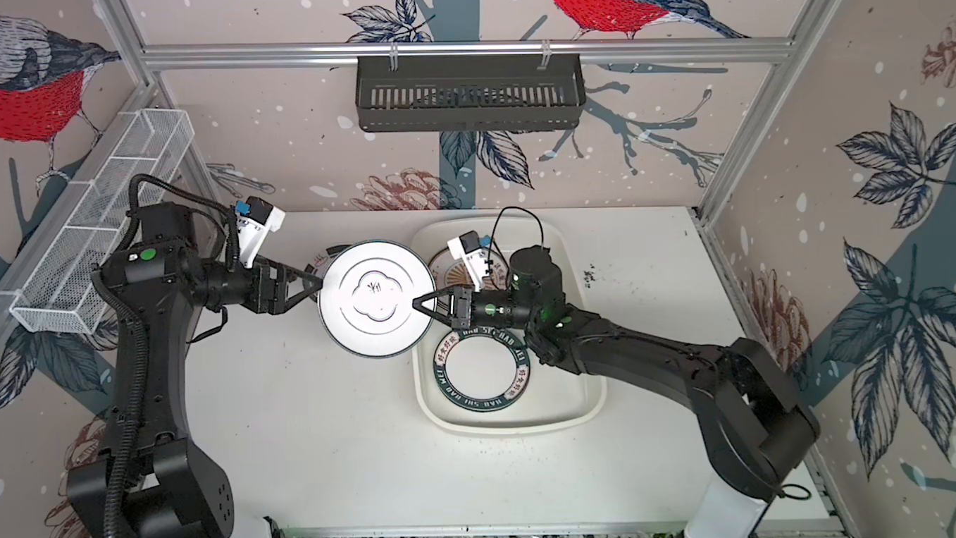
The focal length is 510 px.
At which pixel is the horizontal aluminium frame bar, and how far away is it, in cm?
(157, 54), 94.1 cm
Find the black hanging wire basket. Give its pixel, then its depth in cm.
(393, 96), 95.5 cm
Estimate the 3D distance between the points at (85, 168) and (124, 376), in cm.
50.4
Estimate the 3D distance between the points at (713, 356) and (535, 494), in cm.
43.9
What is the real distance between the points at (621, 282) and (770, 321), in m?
0.299
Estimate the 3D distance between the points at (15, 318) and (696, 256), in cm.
124.3
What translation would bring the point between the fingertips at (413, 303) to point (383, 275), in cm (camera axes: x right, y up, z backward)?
-4.6, 4.4, 0.2
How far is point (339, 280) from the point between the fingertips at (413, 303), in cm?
12.0
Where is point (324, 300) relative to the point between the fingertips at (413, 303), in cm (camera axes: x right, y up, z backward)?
-13.1, 0.8, 3.5
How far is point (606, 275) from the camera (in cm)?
112.6
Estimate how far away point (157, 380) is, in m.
0.459
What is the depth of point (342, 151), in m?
1.132
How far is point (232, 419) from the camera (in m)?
0.919
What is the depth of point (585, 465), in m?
0.860
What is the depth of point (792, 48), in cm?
92.5
